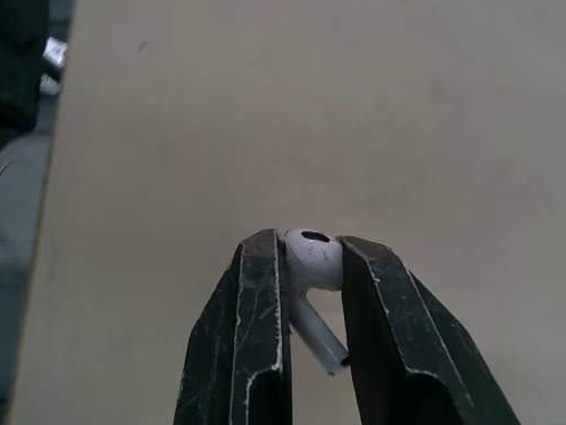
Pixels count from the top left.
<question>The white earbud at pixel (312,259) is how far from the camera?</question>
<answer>90 millimetres</answer>
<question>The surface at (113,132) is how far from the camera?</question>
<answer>113 millimetres</answer>
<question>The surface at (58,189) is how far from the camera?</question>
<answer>109 millimetres</answer>
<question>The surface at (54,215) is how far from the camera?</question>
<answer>108 millimetres</answer>
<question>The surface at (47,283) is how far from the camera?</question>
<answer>104 millimetres</answer>
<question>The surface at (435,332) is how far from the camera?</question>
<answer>65 millimetres</answer>
